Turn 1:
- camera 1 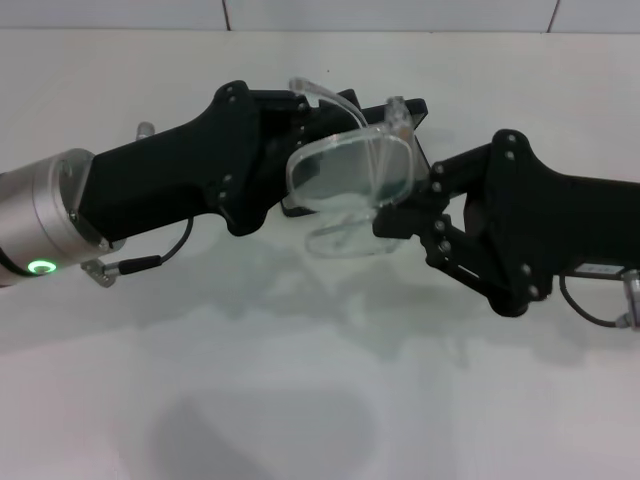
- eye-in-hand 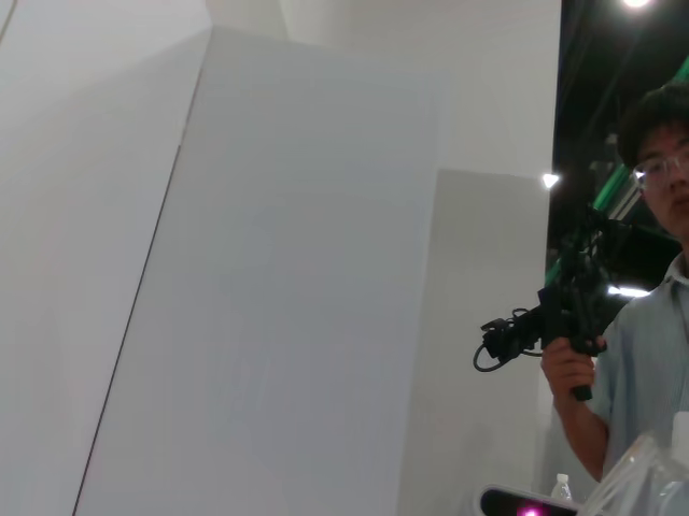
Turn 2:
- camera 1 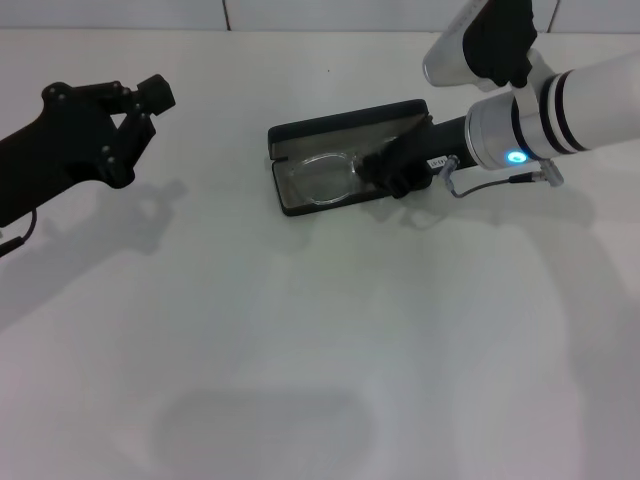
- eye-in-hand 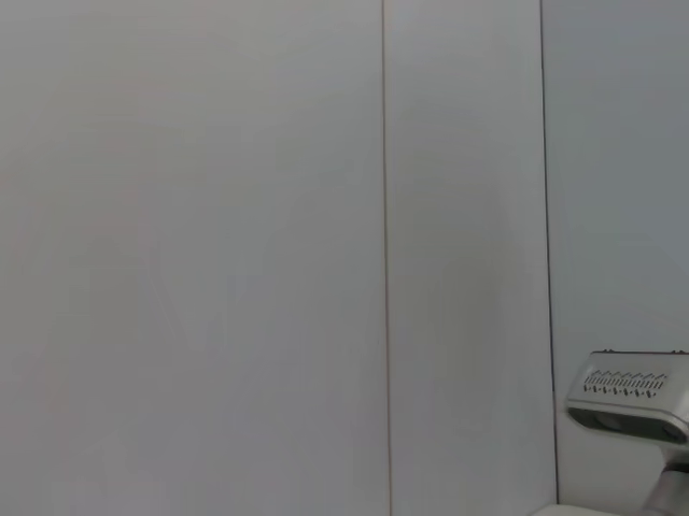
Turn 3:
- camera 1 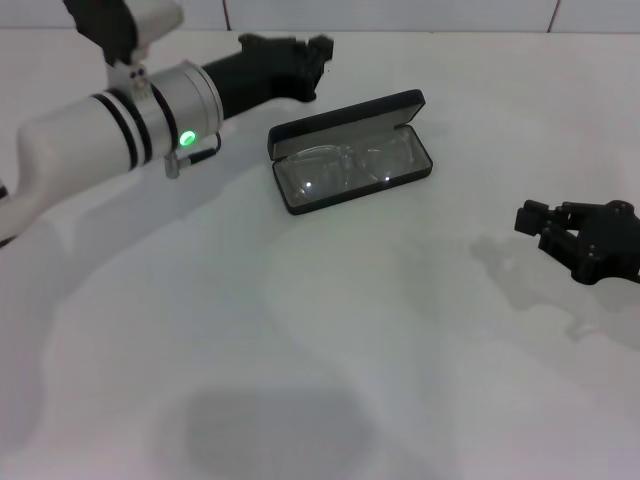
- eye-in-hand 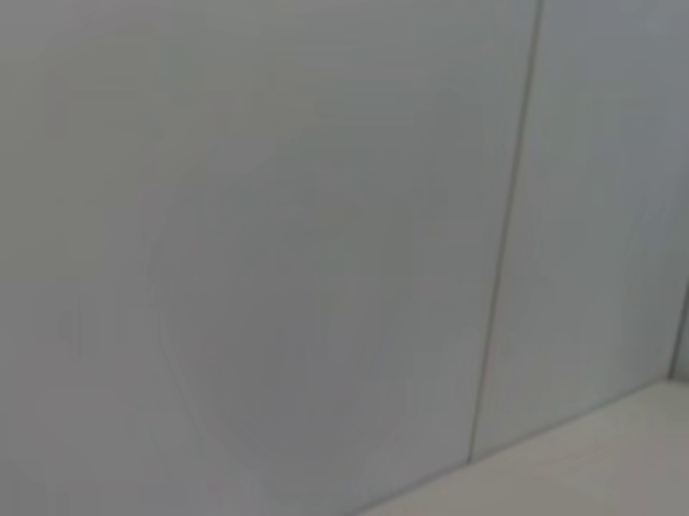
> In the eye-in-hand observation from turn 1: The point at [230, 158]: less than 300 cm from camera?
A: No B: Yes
B
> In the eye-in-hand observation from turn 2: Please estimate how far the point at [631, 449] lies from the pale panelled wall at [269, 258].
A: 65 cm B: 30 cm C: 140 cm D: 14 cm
A
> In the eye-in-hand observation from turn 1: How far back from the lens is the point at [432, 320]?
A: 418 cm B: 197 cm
B
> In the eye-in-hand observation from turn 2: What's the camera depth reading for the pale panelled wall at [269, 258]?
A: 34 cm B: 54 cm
B
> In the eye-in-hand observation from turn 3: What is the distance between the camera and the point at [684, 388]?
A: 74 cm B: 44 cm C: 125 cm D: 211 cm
A
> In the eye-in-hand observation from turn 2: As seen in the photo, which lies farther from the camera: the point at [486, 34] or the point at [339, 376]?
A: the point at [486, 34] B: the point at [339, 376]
A
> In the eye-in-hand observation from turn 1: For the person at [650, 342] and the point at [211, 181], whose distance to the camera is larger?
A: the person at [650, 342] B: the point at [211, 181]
A
